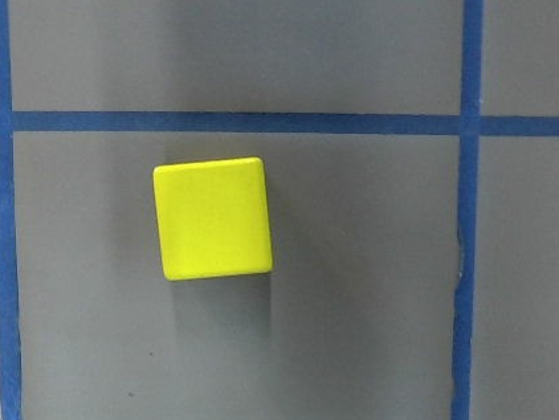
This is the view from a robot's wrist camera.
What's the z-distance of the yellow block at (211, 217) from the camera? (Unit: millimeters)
266
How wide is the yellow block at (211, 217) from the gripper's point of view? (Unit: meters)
0.049
